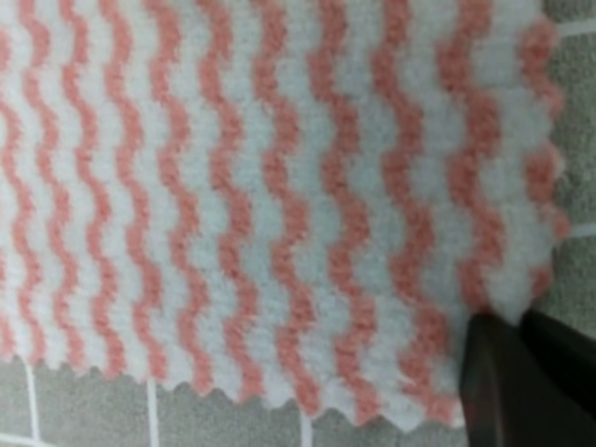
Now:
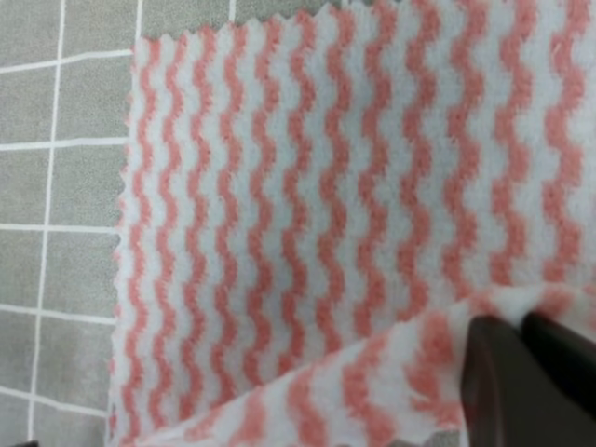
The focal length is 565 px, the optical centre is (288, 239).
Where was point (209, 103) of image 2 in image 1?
out of view
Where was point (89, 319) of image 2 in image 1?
out of view
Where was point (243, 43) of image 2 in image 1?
out of view
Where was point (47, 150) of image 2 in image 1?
out of view
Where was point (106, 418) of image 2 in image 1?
out of view
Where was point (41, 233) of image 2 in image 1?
out of view
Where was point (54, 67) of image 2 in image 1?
out of view
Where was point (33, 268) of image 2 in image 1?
out of view
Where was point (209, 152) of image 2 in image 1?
out of view
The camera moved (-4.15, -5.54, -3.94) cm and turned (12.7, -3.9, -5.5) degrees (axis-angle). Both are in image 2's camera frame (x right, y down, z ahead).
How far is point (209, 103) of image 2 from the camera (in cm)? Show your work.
Match in image 1: out of view, so can't triangulate
Depth ≈ 22.0 cm
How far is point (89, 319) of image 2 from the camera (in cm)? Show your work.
Match in image 1: out of view, so can't triangulate
Depth ≈ 24.3 cm
